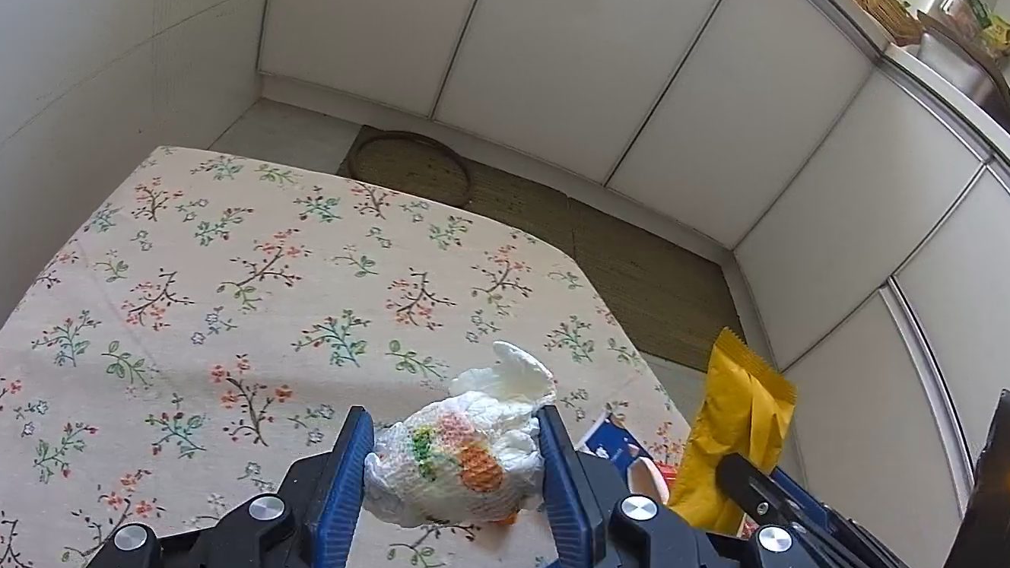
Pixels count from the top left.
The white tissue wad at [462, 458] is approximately 3.3 centimetres in width.
